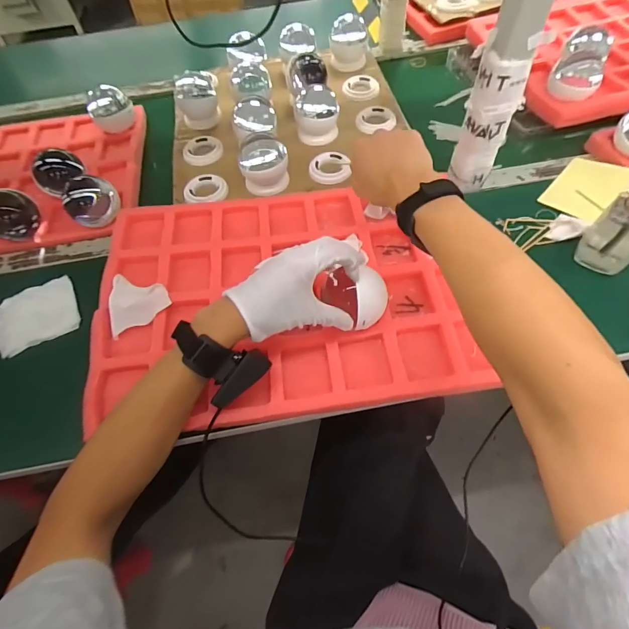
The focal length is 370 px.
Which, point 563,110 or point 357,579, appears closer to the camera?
point 357,579

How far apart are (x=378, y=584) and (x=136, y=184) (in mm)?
689

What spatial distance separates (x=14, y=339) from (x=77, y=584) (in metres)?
0.323

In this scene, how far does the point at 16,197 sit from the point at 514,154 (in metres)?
0.805

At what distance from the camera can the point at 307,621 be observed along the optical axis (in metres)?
0.441

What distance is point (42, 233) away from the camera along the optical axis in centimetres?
55.9

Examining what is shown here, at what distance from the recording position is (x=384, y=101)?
72.7 cm

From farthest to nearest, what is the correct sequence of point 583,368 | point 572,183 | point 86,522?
point 572,183, point 86,522, point 583,368

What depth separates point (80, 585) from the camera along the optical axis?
0.289 meters

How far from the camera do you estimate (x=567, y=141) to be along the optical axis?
64.7cm

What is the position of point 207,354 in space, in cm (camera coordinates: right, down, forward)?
(-10.3, 3.8, 35.9)

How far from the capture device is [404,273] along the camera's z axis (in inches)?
19.91

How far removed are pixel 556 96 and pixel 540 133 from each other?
0.216 ft

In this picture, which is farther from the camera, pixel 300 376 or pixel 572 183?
pixel 572 183

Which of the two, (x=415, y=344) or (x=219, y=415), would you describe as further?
(x=415, y=344)

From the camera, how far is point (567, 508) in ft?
0.657

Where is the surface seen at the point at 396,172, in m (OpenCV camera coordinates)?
(0.087, -0.150, 0.395)

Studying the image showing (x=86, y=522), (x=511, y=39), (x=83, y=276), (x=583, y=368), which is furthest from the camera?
(x=83, y=276)

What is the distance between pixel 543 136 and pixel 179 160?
0.633m

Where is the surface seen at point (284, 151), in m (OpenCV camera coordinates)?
(-0.046, -0.249, 0.569)

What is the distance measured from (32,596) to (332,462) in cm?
34.2

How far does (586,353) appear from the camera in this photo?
0.218m

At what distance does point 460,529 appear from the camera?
483 mm
